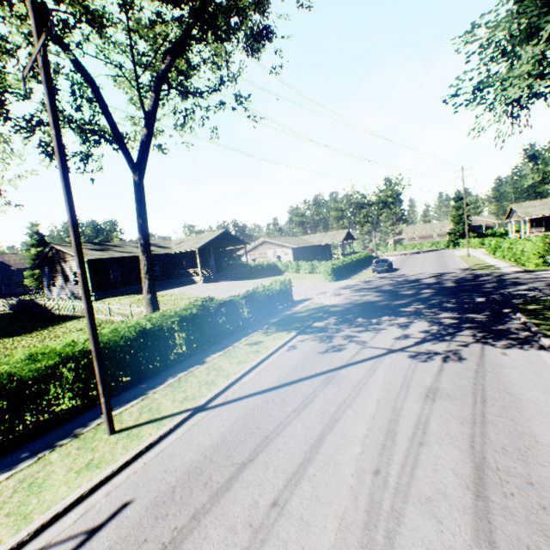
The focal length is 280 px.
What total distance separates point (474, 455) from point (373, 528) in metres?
2.43

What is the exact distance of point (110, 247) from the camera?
104 feet

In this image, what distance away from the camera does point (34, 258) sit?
49.9 m

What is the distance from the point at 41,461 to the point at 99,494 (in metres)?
2.14

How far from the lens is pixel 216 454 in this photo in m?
5.76

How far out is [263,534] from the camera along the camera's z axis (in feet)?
13.0

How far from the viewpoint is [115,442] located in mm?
6434

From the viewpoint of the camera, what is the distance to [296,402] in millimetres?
7320

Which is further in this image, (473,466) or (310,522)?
(473,466)

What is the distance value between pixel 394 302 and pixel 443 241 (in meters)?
57.7

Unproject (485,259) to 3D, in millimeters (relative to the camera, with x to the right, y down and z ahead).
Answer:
(25071, -1897, 32812)

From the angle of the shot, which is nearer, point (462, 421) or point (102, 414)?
point (462, 421)

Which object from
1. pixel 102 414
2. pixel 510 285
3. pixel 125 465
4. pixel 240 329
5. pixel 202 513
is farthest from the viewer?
pixel 510 285

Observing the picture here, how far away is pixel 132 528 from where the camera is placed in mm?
4336

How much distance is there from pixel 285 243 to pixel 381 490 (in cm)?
4142

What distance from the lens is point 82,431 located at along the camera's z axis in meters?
7.05

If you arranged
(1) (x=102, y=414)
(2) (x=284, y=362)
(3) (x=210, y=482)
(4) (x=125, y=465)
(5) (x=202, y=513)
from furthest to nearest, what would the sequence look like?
(2) (x=284, y=362), (1) (x=102, y=414), (4) (x=125, y=465), (3) (x=210, y=482), (5) (x=202, y=513)

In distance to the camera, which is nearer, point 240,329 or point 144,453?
point 144,453

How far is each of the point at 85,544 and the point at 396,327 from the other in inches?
463

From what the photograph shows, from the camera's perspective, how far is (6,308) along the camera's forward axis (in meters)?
28.6

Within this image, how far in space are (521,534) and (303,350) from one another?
7775mm

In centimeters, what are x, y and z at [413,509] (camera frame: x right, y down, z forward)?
(206, 347, 407)

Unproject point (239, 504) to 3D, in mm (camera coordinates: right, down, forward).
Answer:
(-587, 3767, 4523)
